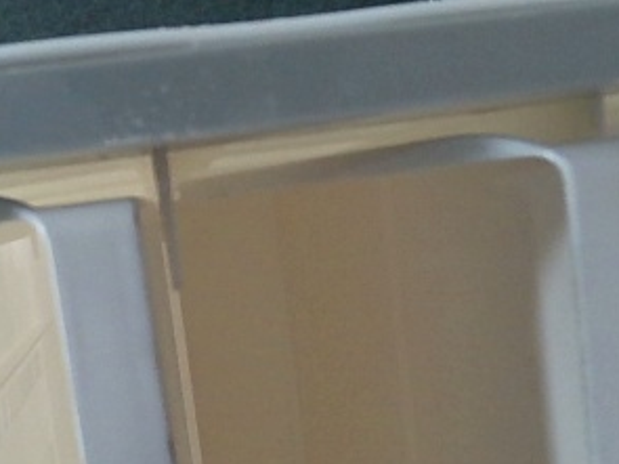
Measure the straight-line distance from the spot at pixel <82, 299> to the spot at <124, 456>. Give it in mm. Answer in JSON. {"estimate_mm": 21}
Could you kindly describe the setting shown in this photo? Close-up of grey and cream panels
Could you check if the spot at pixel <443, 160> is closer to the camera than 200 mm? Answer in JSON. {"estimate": true}
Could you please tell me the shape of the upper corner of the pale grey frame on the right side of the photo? The upper corner of that frame is rounded.
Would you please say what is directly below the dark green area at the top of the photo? A long grey horizontal edge is directly below the dark green area.
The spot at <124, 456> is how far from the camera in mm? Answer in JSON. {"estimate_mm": 102}
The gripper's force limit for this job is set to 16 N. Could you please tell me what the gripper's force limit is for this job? The gripper's force limit for this job is 16 N.
